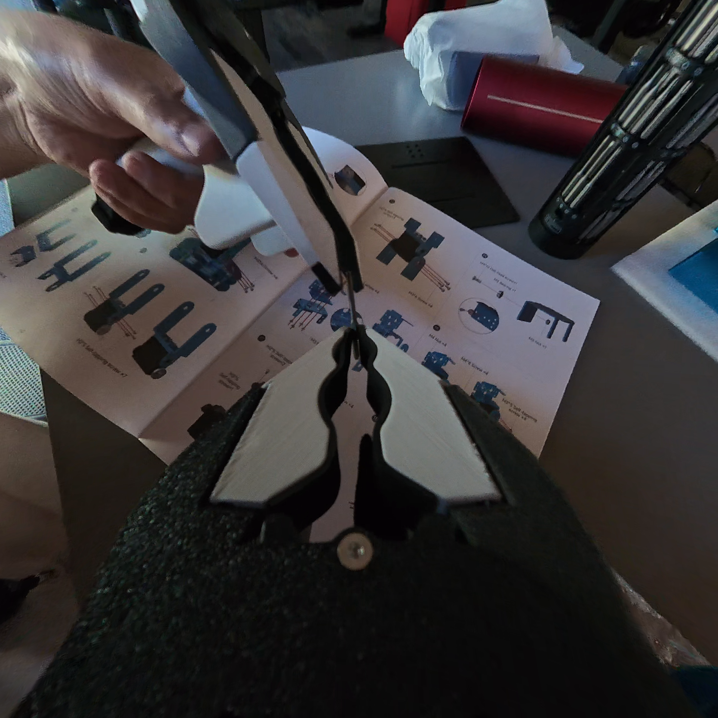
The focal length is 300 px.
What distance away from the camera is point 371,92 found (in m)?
0.357

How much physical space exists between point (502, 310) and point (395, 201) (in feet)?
0.455

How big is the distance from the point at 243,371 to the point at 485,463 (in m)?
0.168

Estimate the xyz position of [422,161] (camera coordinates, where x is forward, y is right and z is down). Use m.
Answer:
(0.310, 0.065, -0.203)

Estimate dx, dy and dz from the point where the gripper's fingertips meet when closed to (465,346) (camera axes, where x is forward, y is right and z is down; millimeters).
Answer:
(72, 80, 6)

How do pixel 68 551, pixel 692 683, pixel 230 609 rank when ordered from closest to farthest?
pixel 230 609
pixel 692 683
pixel 68 551

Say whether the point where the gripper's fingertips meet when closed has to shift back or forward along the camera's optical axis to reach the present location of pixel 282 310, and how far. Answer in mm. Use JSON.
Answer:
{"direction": "forward", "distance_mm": 68}

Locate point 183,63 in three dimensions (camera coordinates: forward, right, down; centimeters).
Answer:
(10.8, -6.3, -10.5)

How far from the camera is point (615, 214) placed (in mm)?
235

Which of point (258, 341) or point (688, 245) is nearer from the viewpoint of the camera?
point (258, 341)

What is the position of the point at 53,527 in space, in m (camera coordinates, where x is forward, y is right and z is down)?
(0.162, -0.164, 0.091)

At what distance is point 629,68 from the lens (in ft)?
1.062

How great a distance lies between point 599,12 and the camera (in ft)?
4.627

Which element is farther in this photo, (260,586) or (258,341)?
(258,341)

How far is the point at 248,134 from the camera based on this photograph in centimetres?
11.5

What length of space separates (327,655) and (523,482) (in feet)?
0.164

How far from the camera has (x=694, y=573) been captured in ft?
0.565

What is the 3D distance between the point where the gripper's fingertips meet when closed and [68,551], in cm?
19.0

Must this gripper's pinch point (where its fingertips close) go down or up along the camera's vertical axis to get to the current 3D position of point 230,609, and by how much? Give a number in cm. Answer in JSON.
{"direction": "down", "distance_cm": 5.2}

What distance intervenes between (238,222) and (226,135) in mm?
34

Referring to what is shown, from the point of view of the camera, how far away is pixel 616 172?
0.209 metres

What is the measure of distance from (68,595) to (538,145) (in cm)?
51.5

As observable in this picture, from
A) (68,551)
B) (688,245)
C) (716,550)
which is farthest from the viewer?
(688,245)

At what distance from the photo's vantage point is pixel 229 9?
15.4 centimetres

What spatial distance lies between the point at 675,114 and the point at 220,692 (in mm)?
303

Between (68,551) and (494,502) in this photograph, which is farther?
(68,551)

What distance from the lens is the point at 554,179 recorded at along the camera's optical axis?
31.5 cm
